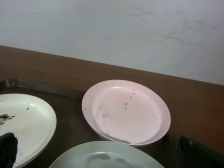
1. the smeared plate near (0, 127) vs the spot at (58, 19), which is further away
The spot at (58, 19)
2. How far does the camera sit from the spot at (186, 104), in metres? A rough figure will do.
Roughly 0.48 metres
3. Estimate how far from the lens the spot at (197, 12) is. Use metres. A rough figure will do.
Roughly 0.53 metres
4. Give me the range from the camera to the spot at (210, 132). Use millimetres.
Roughly 392 millimetres
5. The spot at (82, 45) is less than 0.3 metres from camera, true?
Nope
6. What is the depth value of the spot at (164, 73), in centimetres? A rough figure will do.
Roughly 63 centimetres
